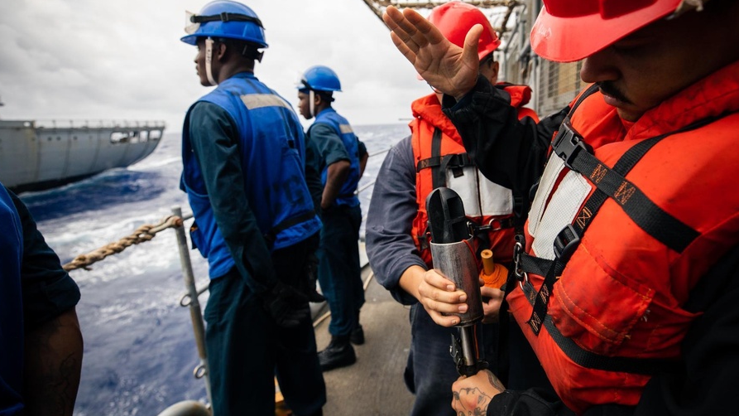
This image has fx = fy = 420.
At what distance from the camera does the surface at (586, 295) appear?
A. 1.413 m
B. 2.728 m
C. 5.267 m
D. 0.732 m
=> D
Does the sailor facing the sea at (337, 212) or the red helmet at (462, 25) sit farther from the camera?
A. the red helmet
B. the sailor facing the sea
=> B
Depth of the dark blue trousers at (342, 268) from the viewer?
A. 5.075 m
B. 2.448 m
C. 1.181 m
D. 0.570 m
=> B
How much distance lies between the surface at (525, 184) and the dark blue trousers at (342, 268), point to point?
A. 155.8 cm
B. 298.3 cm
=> A
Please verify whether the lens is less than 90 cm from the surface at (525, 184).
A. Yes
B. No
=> B
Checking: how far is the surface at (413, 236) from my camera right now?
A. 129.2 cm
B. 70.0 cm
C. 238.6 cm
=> A
